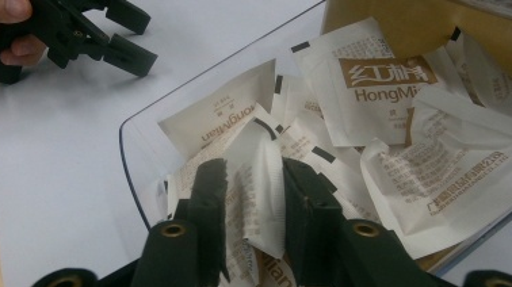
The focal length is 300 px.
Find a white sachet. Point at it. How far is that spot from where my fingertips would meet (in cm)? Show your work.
Where the fingertips would meet: pixel (247, 179), depth ≈ 11.2 cm
White sachet: pixel (439, 183), depth ≈ 10.1 cm
Ahead = object depth - fingertip depth = 10.1 - 11.2 = -1.1 cm
Right of the fingertips ≈ 6.6 cm
Down from the fingertips ≈ 0.1 cm
Distance = sqrt(ahead^2 + right^2 + down^2) = sqrt((-1.1)^2 + 6.6^2 + 0.1^2) = 6.7 cm
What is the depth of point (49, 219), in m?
0.177
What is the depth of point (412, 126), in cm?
11.1
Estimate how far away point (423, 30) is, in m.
0.142
